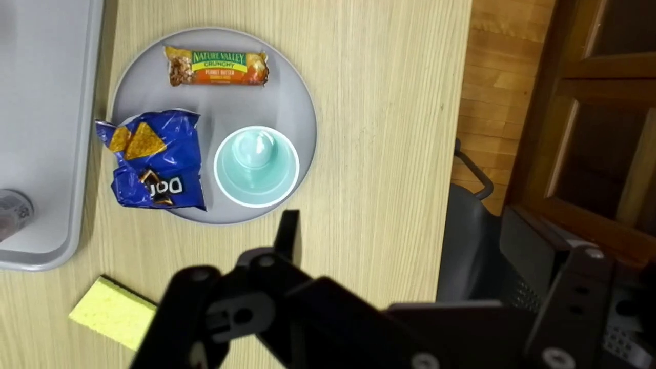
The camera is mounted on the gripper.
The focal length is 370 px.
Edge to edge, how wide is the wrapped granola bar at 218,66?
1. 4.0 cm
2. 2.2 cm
1
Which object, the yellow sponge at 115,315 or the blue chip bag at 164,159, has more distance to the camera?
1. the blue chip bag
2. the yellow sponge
2
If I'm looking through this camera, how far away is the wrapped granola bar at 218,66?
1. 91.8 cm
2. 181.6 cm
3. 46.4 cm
3
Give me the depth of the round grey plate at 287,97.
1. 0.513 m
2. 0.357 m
1
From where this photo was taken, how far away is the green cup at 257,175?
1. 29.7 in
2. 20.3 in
2
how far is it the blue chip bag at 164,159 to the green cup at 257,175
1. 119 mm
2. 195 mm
1
